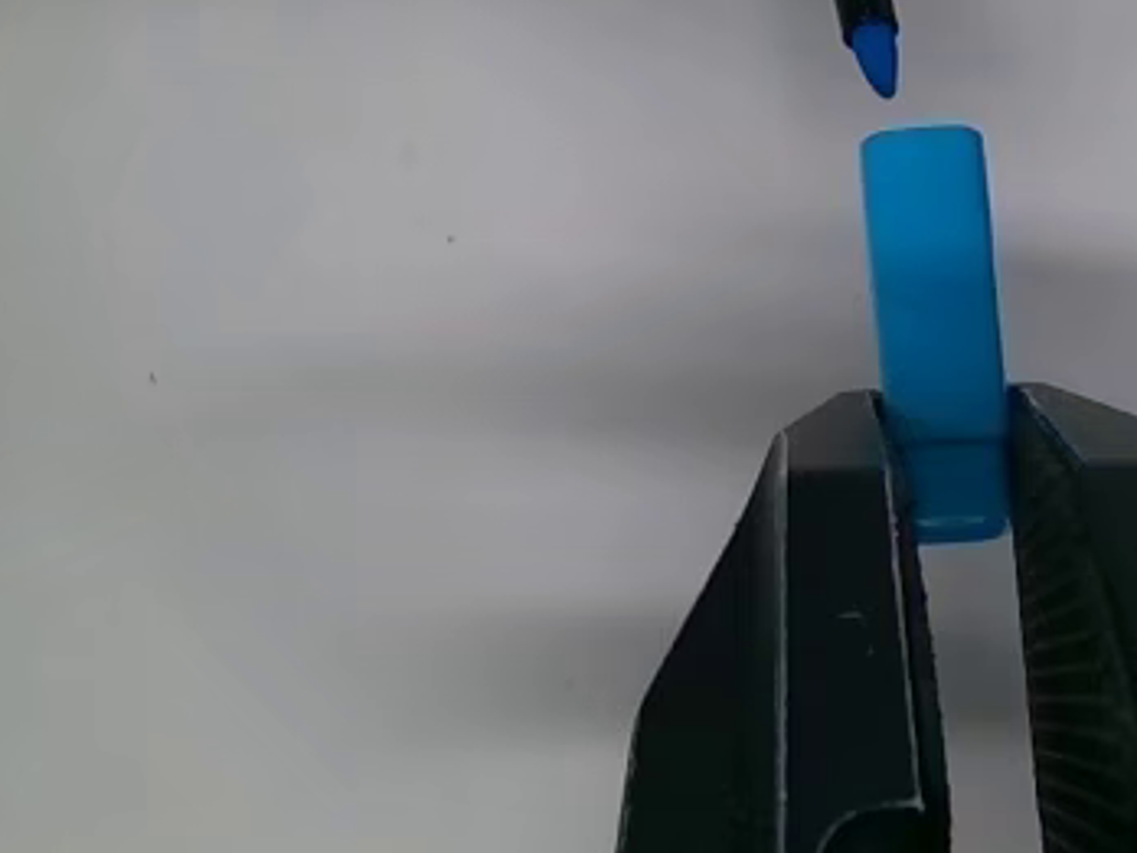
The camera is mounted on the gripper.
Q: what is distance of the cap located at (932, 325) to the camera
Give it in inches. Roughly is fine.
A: Close to 4 in.
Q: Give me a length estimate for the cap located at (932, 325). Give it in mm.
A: I'd say 32 mm.
